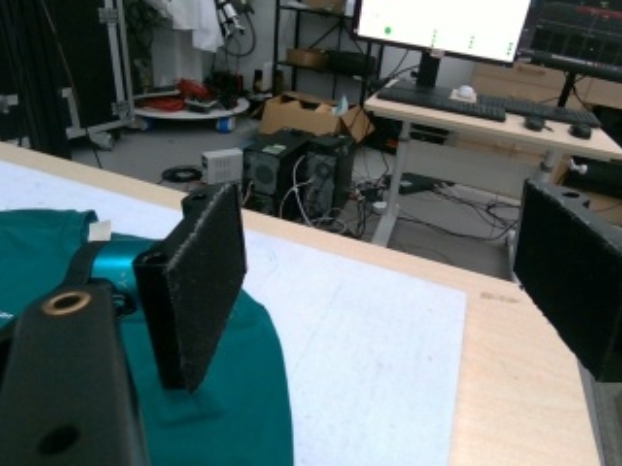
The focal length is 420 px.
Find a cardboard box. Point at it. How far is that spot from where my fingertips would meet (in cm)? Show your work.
Where the fingertips would meet: at (378, 264), depth: about 11.2 cm
Cardboard box: at (296, 111), depth: about 257.7 cm
Ahead = object depth - fingertip depth = 257.7 - 11.2 = 246.5 cm
Right of the fingertips: about -30.4 cm
Down from the fingertips: about -75.5 cm
Distance = sqrt(ahead^2 + right^2 + down^2) = sqrt(246.5^2 + (-30.4)^2 + (-75.5)^2) = 259.6 cm
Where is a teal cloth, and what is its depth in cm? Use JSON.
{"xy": [4, 251], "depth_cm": 39.8}
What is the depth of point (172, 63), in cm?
282.9
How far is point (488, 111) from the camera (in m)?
1.401
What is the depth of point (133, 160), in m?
2.320
